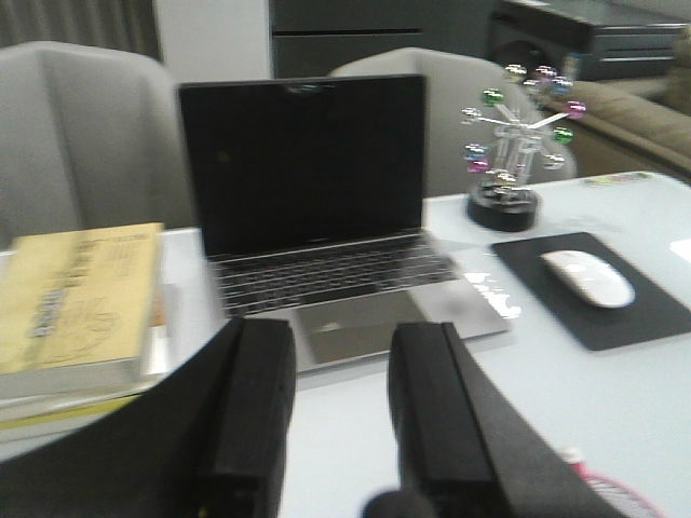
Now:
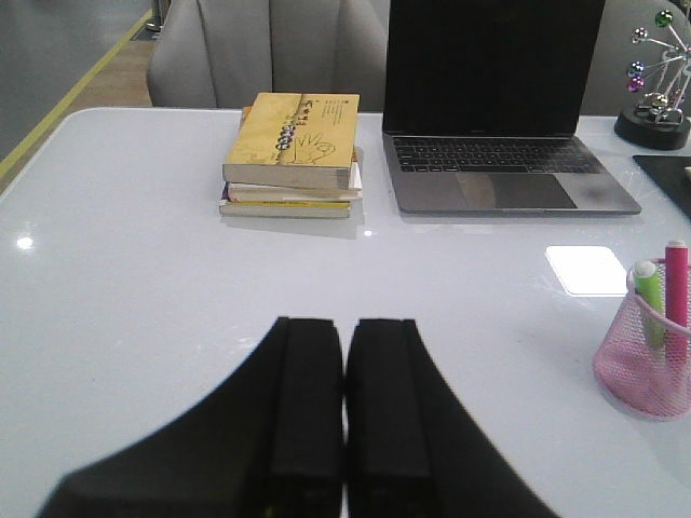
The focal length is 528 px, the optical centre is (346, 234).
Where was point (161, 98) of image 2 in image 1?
out of view
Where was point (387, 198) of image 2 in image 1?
hidden
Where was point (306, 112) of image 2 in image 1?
[82, 263]
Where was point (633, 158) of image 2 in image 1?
[491, 247]
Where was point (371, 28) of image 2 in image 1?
hidden
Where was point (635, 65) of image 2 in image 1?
[474, 148]
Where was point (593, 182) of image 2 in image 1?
[452, 294]
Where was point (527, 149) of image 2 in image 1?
[376, 257]
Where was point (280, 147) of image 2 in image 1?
[37, 333]
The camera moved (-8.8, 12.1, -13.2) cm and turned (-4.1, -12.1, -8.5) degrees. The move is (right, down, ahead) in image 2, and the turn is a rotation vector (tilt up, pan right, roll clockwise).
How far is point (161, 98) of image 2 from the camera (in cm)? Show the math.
Same point in image 1: out of view, so can't triangulate
Estimated depth ~ 97.3 cm
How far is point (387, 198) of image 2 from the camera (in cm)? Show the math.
Same point in image 1: hidden, so can't triangulate
Estimated depth ~ 67.0 cm
